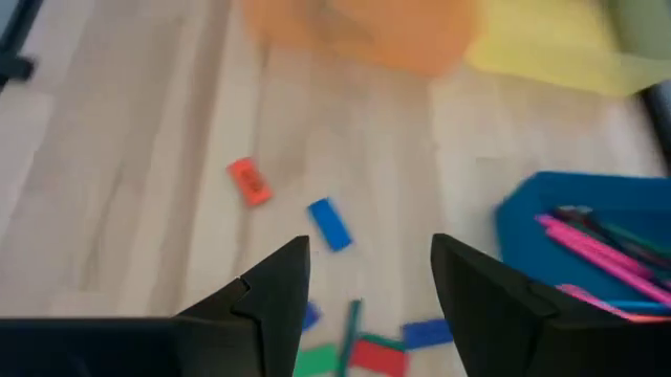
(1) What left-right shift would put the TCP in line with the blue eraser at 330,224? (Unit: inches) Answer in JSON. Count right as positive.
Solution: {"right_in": -0.6}
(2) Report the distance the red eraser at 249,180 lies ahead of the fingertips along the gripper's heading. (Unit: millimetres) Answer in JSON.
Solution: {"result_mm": 197}
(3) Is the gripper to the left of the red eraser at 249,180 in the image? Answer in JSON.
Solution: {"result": false}
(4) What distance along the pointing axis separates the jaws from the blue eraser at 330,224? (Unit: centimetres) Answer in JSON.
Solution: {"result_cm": 18.2}
